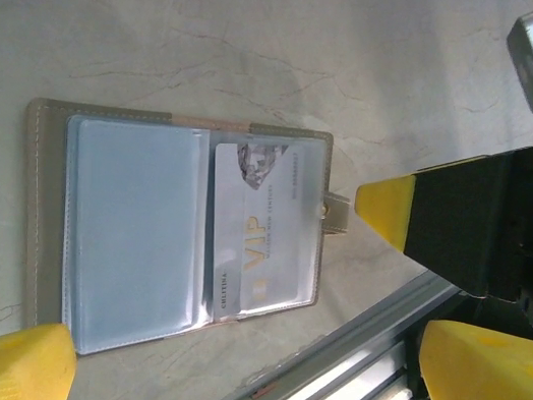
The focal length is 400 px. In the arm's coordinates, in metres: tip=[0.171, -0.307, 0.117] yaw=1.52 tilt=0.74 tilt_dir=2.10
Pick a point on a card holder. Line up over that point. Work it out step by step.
Card holder: at (123, 254)
Where the gripper would land: (113, 266)
Gap right in the image ≈ 0.004 m
Gap up in the image ≈ 0.004 m
Image right, in the arm's axes = (cos(yaw), sin(yaw)) = (cos(1.52), sin(1.52)) = (0.051, 0.999)
Image up, in the arm's axes = (-sin(yaw), cos(yaw)) = (-0.999, 0.051)
Move = gap right * image right + gap up * image up = 0.004 * (0.051, 0.999) + 0.004 * (-0.999, 0.051) = (-0.004, 0.004) m
Goal = tip + move = (0.171, -0.307) + (-0.004, 0.004) = (0.167, -0.303) m
Distance to move = sqrt((-0.004)^2 + 0.004^2) = 0.006 m
Lined up to begin with (within 0.02 m)? 0.006 < 0.02, so yes
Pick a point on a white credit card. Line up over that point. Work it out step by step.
White credit card: at (259, 206)
Where the gripper would land: (113, 266)
Gap right in the image ≈ 0.073 m
Gap up in the image ≈ 0.020 m
Image right, in the arm's axes = (cos(yaw), sin(yaw)) = (cos(1.52), sin(1.52)) = (0.051, 0.999)
Image up, in the arm's axes = (-sin(yaw), cos(yaw)) = (-0.999, 0.051)
Move = gap right * image right + gap up * image up = 0.073 * (0.051, 0.999) + 0.020 * (-0.999, 0.051) = (-0.016, 0.074) m
Goal = tip + move = (0.171, -0.307) + (-0.016, 0.074) = (0.155, -0.233) m
Distance to move = sqrt((-0.016)^2 + 0.074^2) = 0.076 m
Lined up to begin with (within 0.02 m)? 0.076 >= 0.02, so no
